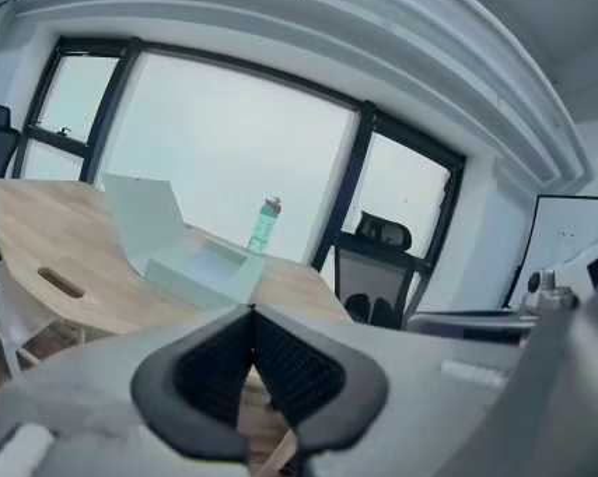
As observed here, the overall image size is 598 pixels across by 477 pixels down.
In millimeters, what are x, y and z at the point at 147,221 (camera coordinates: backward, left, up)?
(-499, 424, 33)

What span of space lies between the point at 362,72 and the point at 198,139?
104.1cm

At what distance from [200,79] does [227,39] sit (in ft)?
1.12

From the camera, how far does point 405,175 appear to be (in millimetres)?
1416

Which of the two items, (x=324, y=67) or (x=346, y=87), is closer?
(x=324, y=67)

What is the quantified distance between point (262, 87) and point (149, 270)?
1278mm

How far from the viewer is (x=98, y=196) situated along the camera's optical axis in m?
0.70

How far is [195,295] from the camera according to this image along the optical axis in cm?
40.8

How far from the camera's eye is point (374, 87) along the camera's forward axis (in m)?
1.01

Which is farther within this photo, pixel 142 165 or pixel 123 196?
pixel 142 165

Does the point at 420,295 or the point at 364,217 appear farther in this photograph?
the point at 420,295

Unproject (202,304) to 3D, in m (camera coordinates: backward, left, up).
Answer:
(-0.413, 0.195, -0.145)

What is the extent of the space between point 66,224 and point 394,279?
1.43 metres

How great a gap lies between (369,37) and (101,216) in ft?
5.13

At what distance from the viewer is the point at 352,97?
119.0 cm

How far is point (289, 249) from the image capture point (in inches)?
54.67

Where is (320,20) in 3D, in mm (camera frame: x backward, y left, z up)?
(-788, -194, 1138)

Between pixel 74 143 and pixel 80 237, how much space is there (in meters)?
1.31

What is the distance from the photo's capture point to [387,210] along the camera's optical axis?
1.45 meters

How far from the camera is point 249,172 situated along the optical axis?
4.034ft

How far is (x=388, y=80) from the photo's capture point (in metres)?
0.94
